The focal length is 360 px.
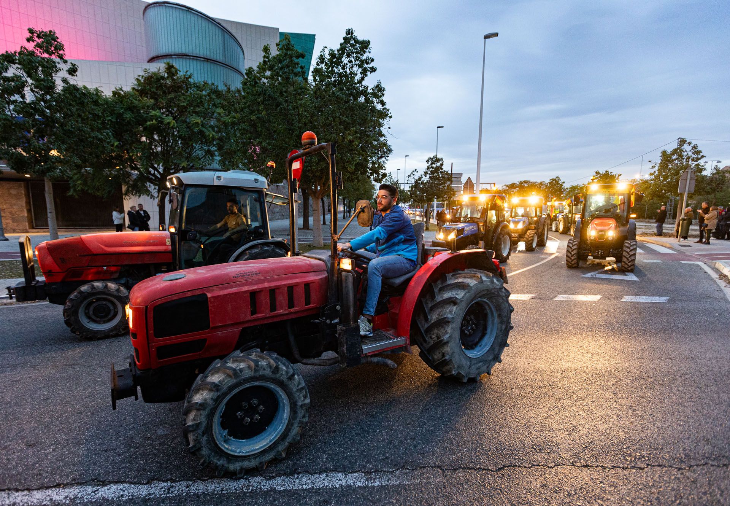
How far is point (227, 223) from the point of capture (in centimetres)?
518

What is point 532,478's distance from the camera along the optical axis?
2307 mm

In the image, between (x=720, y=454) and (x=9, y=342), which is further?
(x=9, y=342)

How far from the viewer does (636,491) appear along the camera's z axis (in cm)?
217

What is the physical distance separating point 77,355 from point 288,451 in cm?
340

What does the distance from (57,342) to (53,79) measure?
7916mm

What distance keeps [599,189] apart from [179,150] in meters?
14.7

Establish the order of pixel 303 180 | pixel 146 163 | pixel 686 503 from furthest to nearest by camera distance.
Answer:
pixel 303 180, pixel 146 163, pixel 686 503

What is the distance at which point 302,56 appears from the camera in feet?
45.3

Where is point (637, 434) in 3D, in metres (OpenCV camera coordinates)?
(2.06, 1.37, 2.71)

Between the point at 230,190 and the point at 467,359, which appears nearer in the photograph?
the point at 467,359

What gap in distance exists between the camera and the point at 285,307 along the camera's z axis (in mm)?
2715

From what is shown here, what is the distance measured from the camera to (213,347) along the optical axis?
2543 millimetres

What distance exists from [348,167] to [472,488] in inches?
445

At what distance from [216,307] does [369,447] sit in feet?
4.88

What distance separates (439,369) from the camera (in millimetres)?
3297

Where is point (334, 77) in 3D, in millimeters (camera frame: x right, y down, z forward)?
(-1135, -6416, 13156)

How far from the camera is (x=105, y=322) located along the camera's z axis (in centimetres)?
498

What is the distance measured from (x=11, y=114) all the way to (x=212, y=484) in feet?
35.8

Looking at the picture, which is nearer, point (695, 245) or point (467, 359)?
point (467, 359)

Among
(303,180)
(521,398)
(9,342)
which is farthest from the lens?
(303,180)

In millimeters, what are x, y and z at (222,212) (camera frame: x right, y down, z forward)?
(-2042, -575, 5148)

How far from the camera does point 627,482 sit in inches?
88.4
